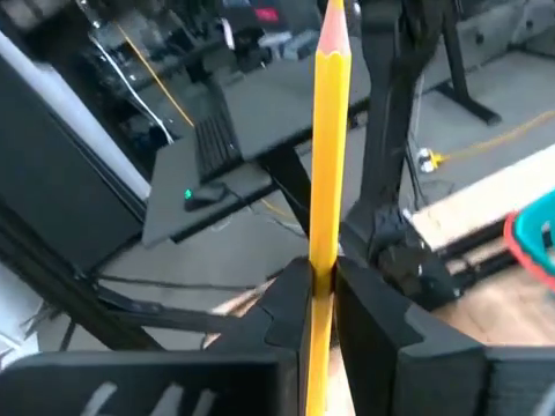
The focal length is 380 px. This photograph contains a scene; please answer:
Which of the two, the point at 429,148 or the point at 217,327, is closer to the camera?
the point at 217,327

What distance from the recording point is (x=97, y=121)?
306.1 centimetres

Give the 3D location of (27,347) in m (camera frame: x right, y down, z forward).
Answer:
(-1.713, 0.955, 2.603)

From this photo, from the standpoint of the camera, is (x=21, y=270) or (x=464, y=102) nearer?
(x=21, y=270)

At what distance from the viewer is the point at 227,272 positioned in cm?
223.0

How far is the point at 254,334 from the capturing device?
0.063 m

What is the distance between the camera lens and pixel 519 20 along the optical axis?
282.3cm

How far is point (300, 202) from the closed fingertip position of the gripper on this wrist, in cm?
83.9

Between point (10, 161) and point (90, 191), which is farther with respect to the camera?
point (90, 191)

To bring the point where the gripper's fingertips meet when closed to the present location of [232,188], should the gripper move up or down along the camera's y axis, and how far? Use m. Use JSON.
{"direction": "up", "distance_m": 0.066}

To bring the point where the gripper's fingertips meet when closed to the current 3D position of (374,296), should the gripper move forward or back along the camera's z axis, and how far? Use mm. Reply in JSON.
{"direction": "back", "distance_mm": 30}

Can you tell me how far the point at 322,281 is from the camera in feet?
0.339

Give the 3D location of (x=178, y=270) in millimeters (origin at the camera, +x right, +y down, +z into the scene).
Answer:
(-643, 412, 2472)

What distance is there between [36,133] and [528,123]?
123.77 inches

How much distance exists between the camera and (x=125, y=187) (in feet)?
9.917

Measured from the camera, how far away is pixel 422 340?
0.199 feet

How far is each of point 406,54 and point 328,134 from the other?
1.121ft

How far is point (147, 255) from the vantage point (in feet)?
9.181

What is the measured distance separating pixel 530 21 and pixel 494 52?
0.341m

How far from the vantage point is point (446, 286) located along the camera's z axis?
0.517 meters

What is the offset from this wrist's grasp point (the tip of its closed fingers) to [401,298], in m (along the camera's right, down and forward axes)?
(0.012, 0.000, -0.032)

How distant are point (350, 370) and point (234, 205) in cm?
83.8

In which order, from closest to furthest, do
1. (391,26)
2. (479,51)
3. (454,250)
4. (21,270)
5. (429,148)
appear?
1. (391,26)
2. (21,270)
3. (454,250)
4. (429,148)
5. (479,51)

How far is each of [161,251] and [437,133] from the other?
81.45 inches

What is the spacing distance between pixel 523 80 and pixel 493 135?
2.074 feet

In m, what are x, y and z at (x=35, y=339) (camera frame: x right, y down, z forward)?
(-1.681, 0.912, 2.638)

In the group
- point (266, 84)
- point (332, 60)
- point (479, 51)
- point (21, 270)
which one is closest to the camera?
point (332, 60)
